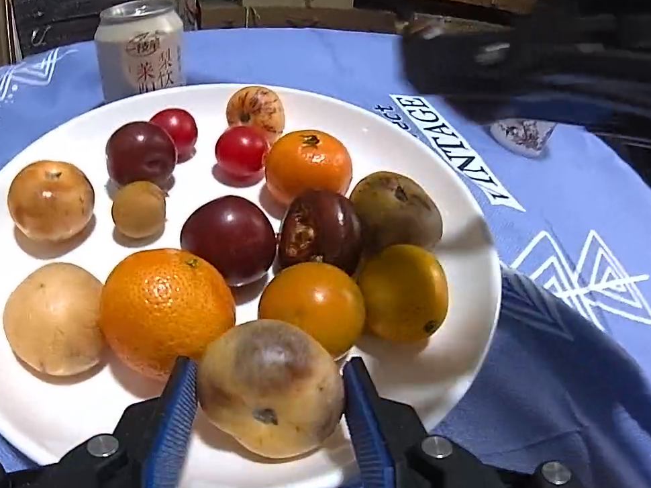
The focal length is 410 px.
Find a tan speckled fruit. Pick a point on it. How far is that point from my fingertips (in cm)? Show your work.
Where the fingertips would meet: pixel (265, 374), depth ≈ 13.1 cm
Tan speckled fruit: pixel (271, 389), depth ≈ 10.2 cm
Forward = object depth - fingertip depth = 10.2 - 13.1 = -2.9 cm
Right of the fingertips ≈ 0.2 cm
Down from the fingertips ≈ -0.3 cm
Distance = √(forward² + right² + down²) = √((-2.9)² + 0.2² + (-0.3)²) = 2.9 cm
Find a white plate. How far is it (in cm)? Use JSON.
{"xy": [6, 255], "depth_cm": 17.5}
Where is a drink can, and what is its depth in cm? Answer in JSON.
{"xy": [140, 50], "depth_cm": 23.8}
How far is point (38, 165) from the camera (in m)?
0.177
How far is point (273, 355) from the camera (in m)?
0.106
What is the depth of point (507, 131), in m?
0.295
